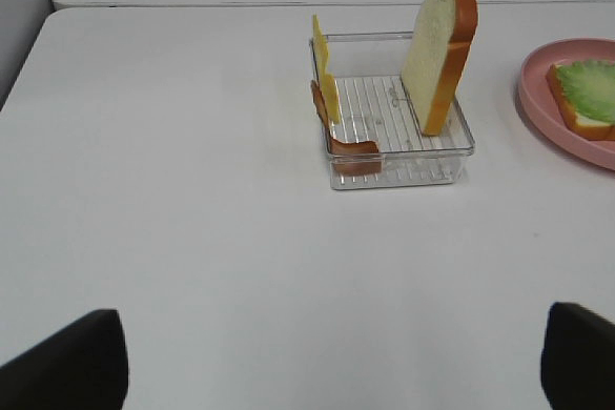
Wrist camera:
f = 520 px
> hmm, the slice near (445, 28)... left of my hand or right?
Options: left | right
right
> As viewed from the wrist camera, by how much is the slice near (445, 28) above or below the gripper's line?
Options: down: 55 millimetres | up: 55 millimetres
up: 55 millimetres
> What distance along the pointing axis separates the jaws from the slice near (445, 28)?
Options: 780 millimetres | 391 millimetres
391 millimetres
